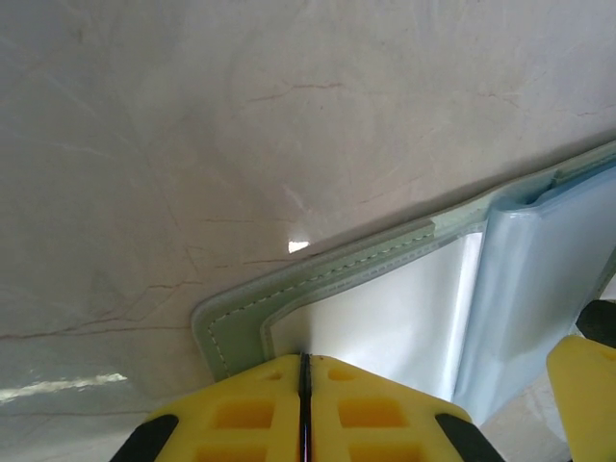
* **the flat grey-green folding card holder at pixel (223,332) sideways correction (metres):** 0.017 to the left
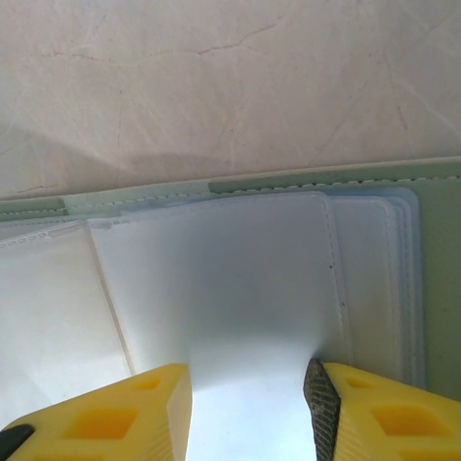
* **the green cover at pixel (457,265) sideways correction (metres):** 0.039 to the right
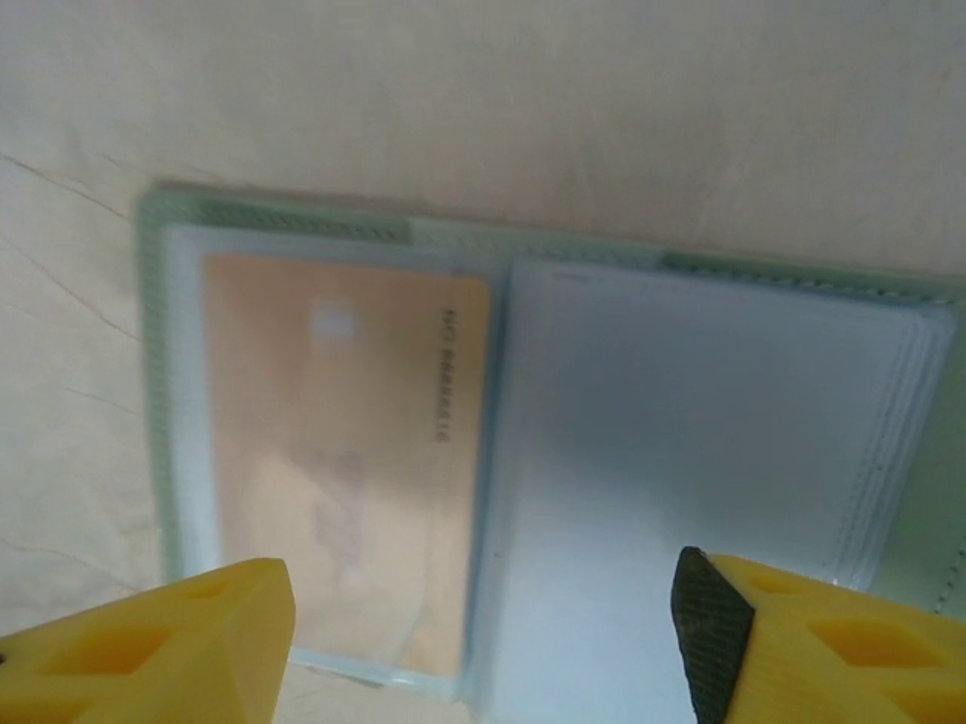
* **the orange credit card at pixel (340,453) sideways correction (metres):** 0.029 to the left
